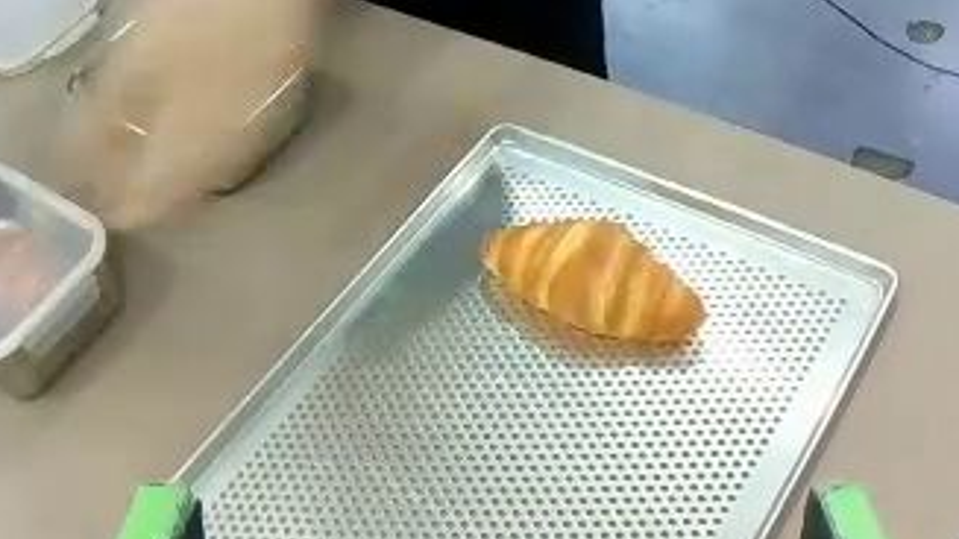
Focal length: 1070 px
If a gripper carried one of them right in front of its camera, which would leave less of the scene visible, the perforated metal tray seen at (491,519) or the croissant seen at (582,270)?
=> the perforated metal tray
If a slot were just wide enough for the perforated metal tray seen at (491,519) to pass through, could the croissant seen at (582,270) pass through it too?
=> yes
